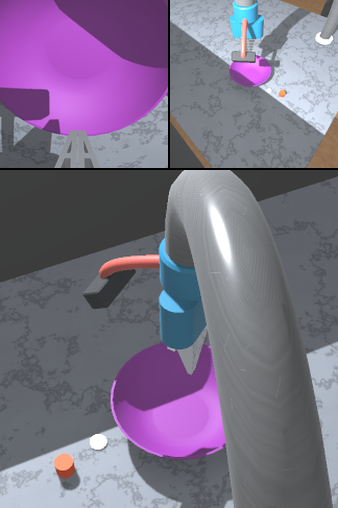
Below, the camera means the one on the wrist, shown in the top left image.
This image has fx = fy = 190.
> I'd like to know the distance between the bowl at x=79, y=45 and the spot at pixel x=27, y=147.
About 0.200 metres
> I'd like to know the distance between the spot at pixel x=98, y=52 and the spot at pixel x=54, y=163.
About 0.226 metres
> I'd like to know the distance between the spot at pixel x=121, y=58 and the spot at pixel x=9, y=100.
About 0.131 metres
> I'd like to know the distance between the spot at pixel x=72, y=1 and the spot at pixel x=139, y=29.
About 0.070 metres
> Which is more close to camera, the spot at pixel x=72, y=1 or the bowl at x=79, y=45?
The spot at pixel x=72, y=1
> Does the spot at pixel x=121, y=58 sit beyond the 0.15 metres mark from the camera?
Yes
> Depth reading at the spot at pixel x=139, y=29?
About 0.181 metres
